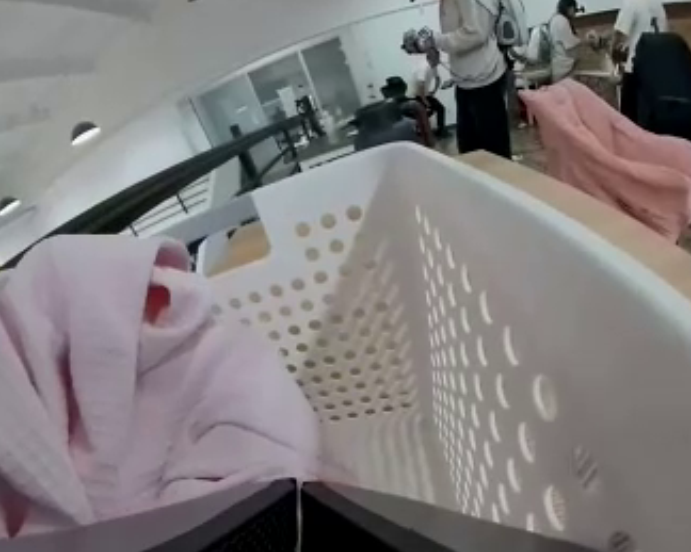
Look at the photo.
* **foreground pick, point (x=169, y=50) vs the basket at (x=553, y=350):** The basket at (x=553, y=350).
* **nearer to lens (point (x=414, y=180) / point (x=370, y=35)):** Point (x=414, y=180).
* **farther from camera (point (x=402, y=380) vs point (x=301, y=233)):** Point (x=402, y=380).
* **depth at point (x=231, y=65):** 462 centimeters.
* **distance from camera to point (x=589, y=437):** 5 centimeters.
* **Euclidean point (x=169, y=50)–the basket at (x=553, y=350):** 614 centimeters.
